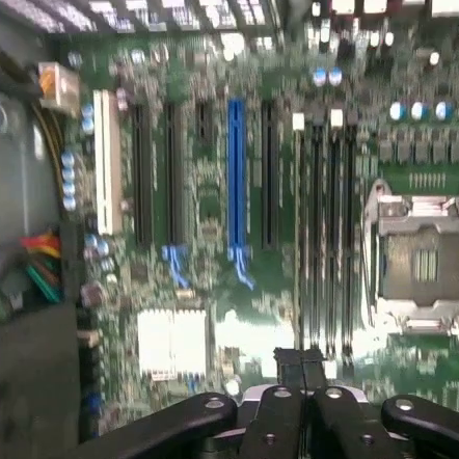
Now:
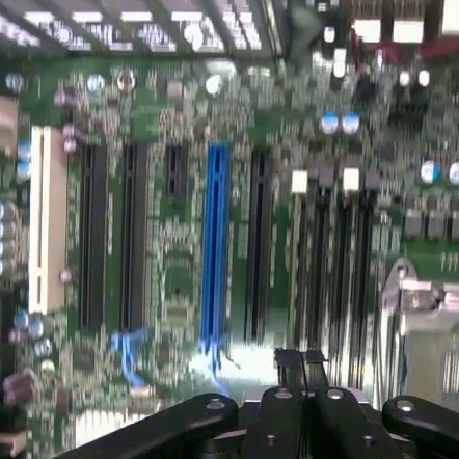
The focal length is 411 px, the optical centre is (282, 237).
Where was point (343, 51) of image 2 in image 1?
[328, 21]
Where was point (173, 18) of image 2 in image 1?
[201, 1]
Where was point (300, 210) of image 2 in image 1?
[300, 143]
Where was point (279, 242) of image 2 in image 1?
[285, 172]
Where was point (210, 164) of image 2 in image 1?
[230, 114]
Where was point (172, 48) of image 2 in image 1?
[196, 26]
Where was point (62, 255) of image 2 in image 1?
[120, 191]
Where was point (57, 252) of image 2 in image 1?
[117, 188]
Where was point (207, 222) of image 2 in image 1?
[229, 159]
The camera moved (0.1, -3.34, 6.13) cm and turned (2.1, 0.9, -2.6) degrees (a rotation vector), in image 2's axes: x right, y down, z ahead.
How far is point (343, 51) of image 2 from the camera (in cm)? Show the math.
Match in image 1: (328, 21)
Lens distortion: small
With the camera's turn undone = (328, 21) rotated by (-2.1, -0.9, 2.6) degrees = (330, 42)
Parallax in x = 330 - 343 = -13 px
Pixels from centre = 330 - 282 = 48 px
Depth = (focal length * move right - pixels from centre * move ahead) / parallax = (411 * 0.1 - 48 * 6.13) / (-13) = (41.1 - 294.24) / (-13) = -253.14 / (-13) = 19.5 cm
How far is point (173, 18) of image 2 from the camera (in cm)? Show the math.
Match in image 1: (201, 1)
Lens distortion: small
With the camera's turn undone = (201, 1) rotated by (-2.1, -0.9, 2.6) degrees = (206, 16)
Parallax in x = 206 - 173 = 33 px
Pixels from centre = 206 - 282 = -76 px
Depth = (focal length * move right - pixels from centre * move ahead) / parallax = (411 * 0.1 - (-76) * 6.13) / 33 = (41.1 - (-465.88)) / 33 = 506.98 / 33 = 15.4 cm
